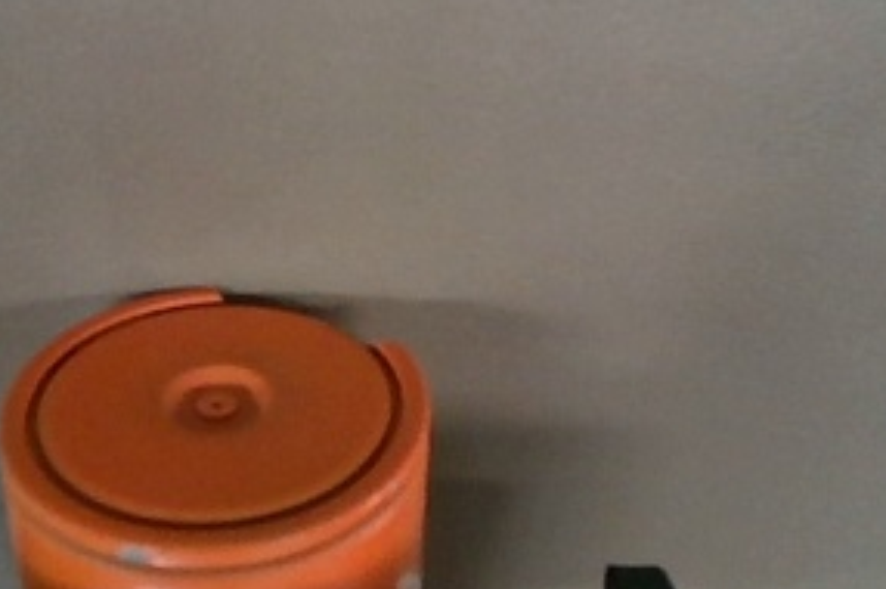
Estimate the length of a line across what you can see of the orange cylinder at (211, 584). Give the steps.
True size ≈ 4.1 cm
Endpoints: (26, 584), (419, 584)
Size in the image = 419 - 26 = 393 px
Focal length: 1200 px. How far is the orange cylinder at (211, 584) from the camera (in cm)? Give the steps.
Depth = focal length · true size / size in the image = 1200 · 4.1 / 393 = 12.5 cm
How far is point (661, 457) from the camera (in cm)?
16.1
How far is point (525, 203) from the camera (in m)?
0.143
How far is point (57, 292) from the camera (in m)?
0.146
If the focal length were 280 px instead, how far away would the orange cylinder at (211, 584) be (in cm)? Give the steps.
Depth = focal length · true size / size in the image = 280 · 4.1 / 393 = 2.9 cm
